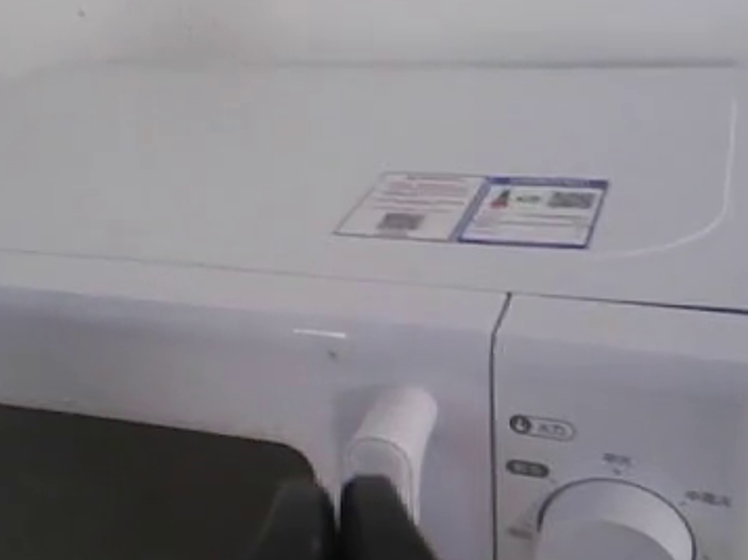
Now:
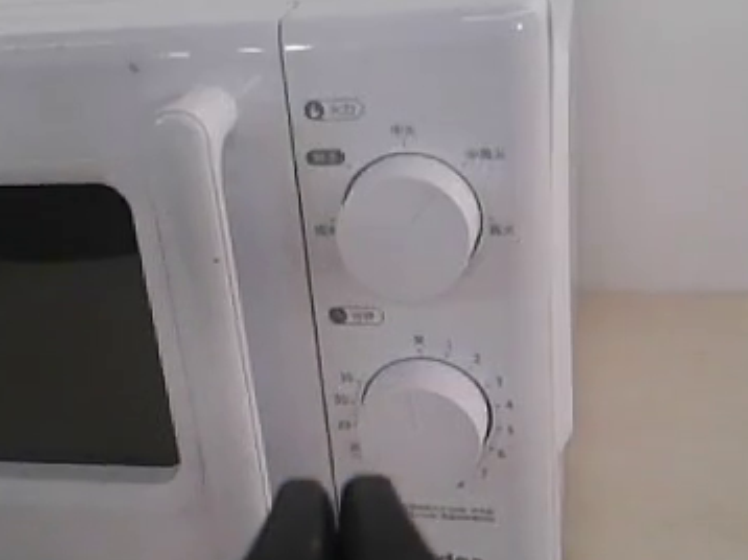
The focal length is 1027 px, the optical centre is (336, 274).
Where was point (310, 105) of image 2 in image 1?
[516, 419]
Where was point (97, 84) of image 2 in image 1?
[293, 363]
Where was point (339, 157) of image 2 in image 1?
[543, 471]
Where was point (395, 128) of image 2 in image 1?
[609, 456]
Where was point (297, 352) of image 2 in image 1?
out of view
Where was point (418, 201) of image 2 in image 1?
[629, 545]
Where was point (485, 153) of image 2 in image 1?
[708, 497]
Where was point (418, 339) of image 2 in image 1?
out of view
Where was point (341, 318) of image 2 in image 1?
out of view
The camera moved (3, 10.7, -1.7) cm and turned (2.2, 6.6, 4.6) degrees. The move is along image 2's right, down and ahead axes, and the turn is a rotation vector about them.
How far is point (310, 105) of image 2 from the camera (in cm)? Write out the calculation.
Same point in image 1: (516, 419)
Lens distortion: small
Without the rotation = (516, 419) rotated by (-2.2, -6.6, -4.6) degrees = (409, 447)
Shift in y = 447 - 105 = 342 px
Pixels from centre = 447 - 274 = 173 px
Depth = (focal length * move down - pixels from centre * move ahead) / shift = (1027 * 10.7 - 173 * (-1.7)) / 342 = (10988.9 - (-294.1)) / 342 = 11283 / 342 = 33.0 cm
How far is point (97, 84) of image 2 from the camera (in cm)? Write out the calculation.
Same point in image 1: (293, 363)
Lens distortion: small
Without the rotation = (293, 363) rotated by (-2.2, -6.6, -4.6) degrees = (182, 412)
Shift in y = 412 - 84 = 328 px
Pixels from centre = 412 - 274 = 138 px
Depth = (focal length * move down - pixels from centre * move ahead) / shift = (1027 * 10.7 - 138 * (-1.7)) / 328 = (10988.9 - (-234.6)) / 328 = 11223.5 / 328 = 34.2 cm
